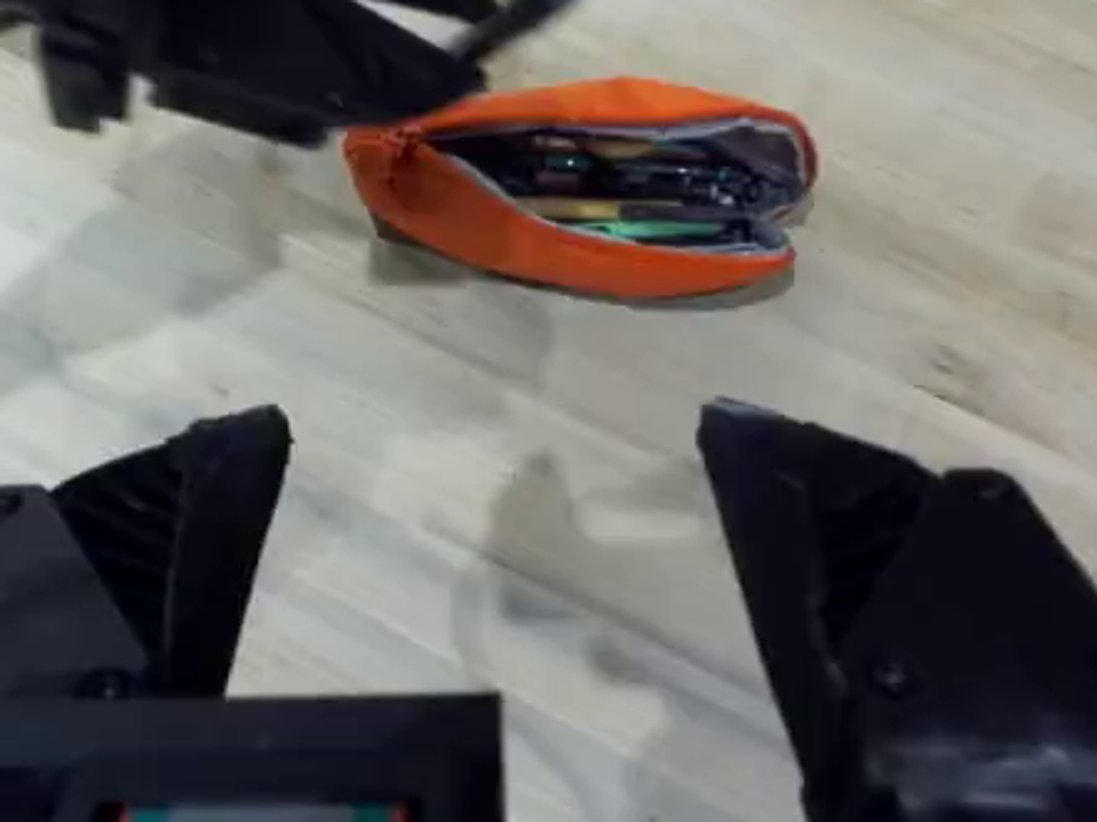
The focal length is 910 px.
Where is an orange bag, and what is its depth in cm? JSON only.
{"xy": [440, 202], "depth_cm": 43.0}
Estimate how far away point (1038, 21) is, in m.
0.482
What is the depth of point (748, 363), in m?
0.481
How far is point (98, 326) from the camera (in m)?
0.520
